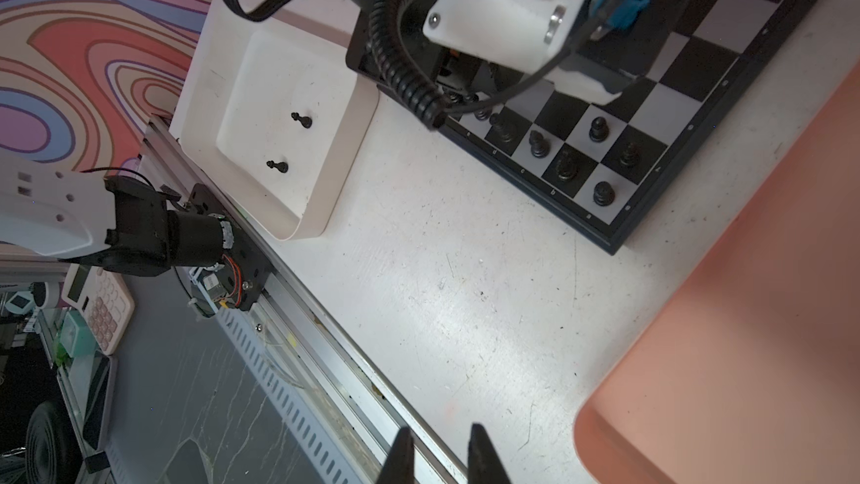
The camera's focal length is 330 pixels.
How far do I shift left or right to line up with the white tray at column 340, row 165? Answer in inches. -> Left by 3.7 inches
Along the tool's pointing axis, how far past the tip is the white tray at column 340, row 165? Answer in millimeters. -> 276 millimeters
